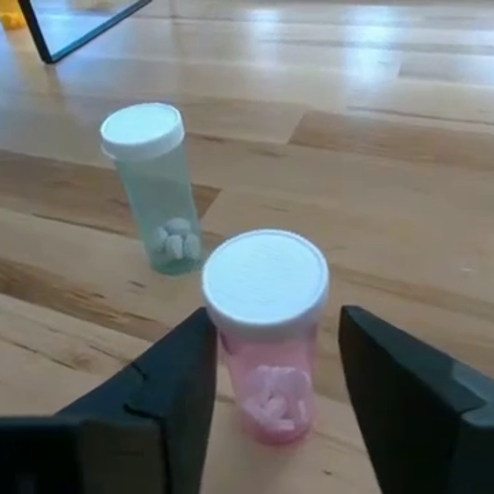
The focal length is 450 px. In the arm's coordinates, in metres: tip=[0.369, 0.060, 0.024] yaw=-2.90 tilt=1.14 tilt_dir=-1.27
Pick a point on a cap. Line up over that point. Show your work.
Cap: at (266, 280)
Where the gripper would land: (286, 322)
Gap right in the picture ≈ -0.004 m
Gap up in the picture ≈ -0.006 m, ignoring height (the point only appears above the landing spot because of the viewpoint)
Picture right, in the arm's axes = (cos(yaw), sin(yaw)) = (cos(-2.90), sin(-2.90)) = (-0.971, -0.239)
Picture up, in the arm's axes = (-sin(yaw), cos(yaw)) = (0.239, -0.971)
Move = gap right · picture right + gap up · picture up = -0.004 · (-0.971, -0.239) + (-0.006) · (0.239, -0.971) = (0.002, 0.007) m
New position = tip + move = (0.369, 0.060) + (0.002, 0.007) = (0.371, 0.067) m
Distance to move = √(0.002² + 0.007²) = 0.007 m
Lined up to begin with (within 0.02 m)? 0.007 < 0.02, so yes
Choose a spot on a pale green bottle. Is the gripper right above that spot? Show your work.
Pale green bottle: at (155, 192)
Where the gripper would land: (286, 322)
Gap right in the picture ≈ -0.040 m
Gap up in the picture ≈ 0.054 m
Picture right, in the arm's axes = (cos(yaw), sin(yaw)) = (cos(-2.90), sin(-2.90)) = (-0.971, -0.239)
Picture up, in the arm's axes = (-sin(yaw), cos(yaw)) = (0.239, -0.971)
Move = gap right · picture right + gap up · picture up = -0.040 · (-0.971, -0.239) + 0.054 · (0.239, -0.971) = (0.052, -0.043) m
New position = tip + move = (0.369, 0.060) + (0.052, -0.043) = (0.421, 0.017) m
Distance to move = √(0.052² + (-0.043)²) = 0.067 m
Lined up (within 0.02 m)? 0.067 ≥ 0.02, so no
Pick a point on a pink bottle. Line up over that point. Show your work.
Pink bottle: at (268, 378)
Where the gripper would land: (286, 322)
Gap right in the picture ≈ -0.006 m
Gap up in the picture ≈ -0.015 m
Picture right, in the arm's axes = (cos(yaw), sin(yaw)) = (cos(-2.90), sin(-2.90)) = (-0.971, -0.239)
Picture up, in the arm's axes = (-sin(yaw), cos(yaw)) = (0.239, -0.971)
Move = gap right · picture right + gap up · picture up = -0.006 · (-0.971, -0.239) + (-0.015) · (0.239, -0.971) = (0.002, 0.016) m
New position = tip + move = (0.369, 0.060) + (0.002, 0.016) = (0.371, 0.076) m
Distance to move = √(0.002² + 0.016²) = 0.016 m
Lined up to begin with (within 0.02 m)? 0.016 < 0.02, so yes
